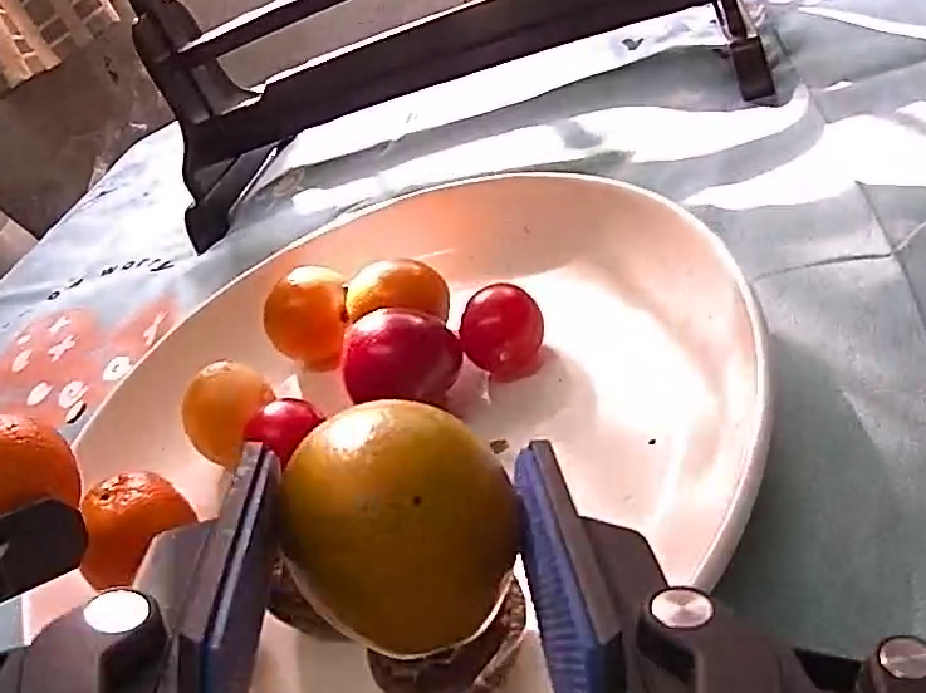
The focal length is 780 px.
Query: Advising a photographer using on-camera flash on two matching objects: which risks being underexposed, the larger yellow-brown fruit near column 396, row 501 or the red tomato near column 500, row 319?
Result: the red tomato
Query: In a horizontally flipped print of this photo, which half, right or left, should you tell a friend to check for the part of the white plate near column 647, row 393?
Result: left
Query: Imagine walking toward the camera from a point far beyond both objects along its line of sight. Which would you reach first, the larger yellow-brown fruit near column 396, row 501 or the red tomato near column 500, row 319?
Result: the red tomato
Query: If you rotated this photo by 180 degrees, would the larger yellow-brown fruit near column 396, row 501 be the higher of the two, compared with the red tomato near column 500, row 319?
Result: yes
Query: If someone accidentally deleted half the image and the part of the white plate near column 647, row 393 vanished, which half went, left or right?
Result: right
